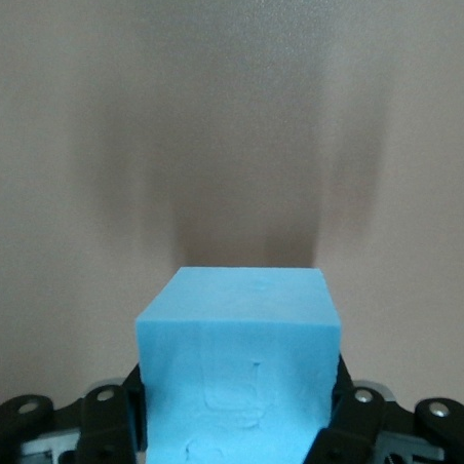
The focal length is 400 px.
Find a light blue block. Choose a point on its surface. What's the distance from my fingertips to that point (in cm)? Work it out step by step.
Where the fingertips would meet: pixel (245, 372), depth ≈ 16.4 cm
Light blue block: pixel (238, 341), depth ≈ 11.6 cm
Forward = object depth − fingertip depth = 11.6 − 16.4 = -4.8 cm
Right of the fingertips ≈ 0.1 cm
Down from the fingertips ≈ -2.7 cm
Distance = √(forward² + right² + down²) = √((-4.8)² + 0.1² + (-2.7)²) = 5.5 cm
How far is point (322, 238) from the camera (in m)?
0.200
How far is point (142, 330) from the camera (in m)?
0.116
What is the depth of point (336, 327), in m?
0.116
